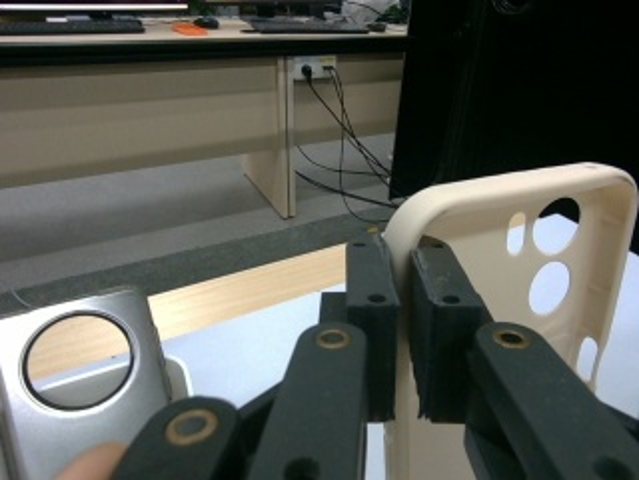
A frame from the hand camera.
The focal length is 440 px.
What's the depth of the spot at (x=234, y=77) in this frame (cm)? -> 156.8
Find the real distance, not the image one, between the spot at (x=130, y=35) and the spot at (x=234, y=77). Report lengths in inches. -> 14.1
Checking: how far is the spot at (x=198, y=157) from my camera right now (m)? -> 1.684
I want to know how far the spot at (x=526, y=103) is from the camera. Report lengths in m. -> 1.228
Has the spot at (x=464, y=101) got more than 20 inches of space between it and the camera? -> yes
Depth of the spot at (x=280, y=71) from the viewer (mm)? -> 1593
